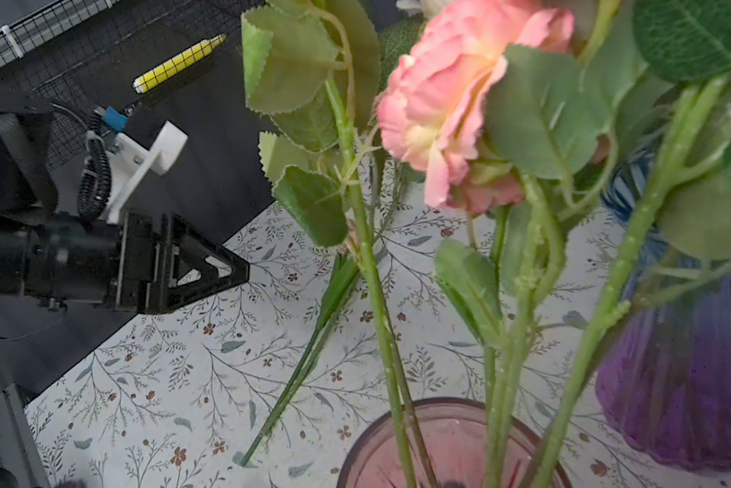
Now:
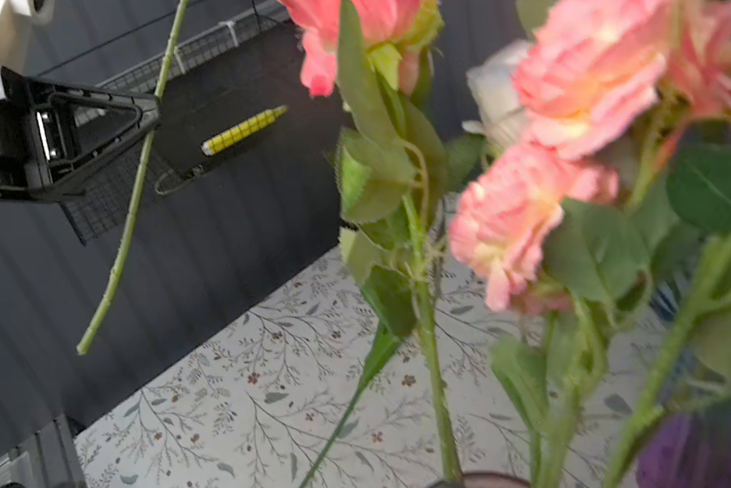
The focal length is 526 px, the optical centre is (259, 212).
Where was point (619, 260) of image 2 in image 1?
[577, 125]
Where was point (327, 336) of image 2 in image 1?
[283, 279]
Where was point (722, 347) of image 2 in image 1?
[696, 224]
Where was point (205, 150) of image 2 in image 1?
[137, 87]
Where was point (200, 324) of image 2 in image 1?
hidden
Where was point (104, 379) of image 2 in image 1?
[55, 345]
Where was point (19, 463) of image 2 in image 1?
out of view
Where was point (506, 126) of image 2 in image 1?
out of view
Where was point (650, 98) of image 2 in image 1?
out of view
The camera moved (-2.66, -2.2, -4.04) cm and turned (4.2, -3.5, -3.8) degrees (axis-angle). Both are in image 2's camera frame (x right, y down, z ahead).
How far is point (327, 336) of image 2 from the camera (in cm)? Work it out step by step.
In image 1: (283, 279)
Lens distortion: small, but non-square pixels can throw off triangulation
Depth by eye ≈ 72.9 cm
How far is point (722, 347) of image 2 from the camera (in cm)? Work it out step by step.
In image 1: (696, 224)
Lens distortion: small, but non-square pixels can throw off triangulation
Depth by eye ≈ 19.2 cm
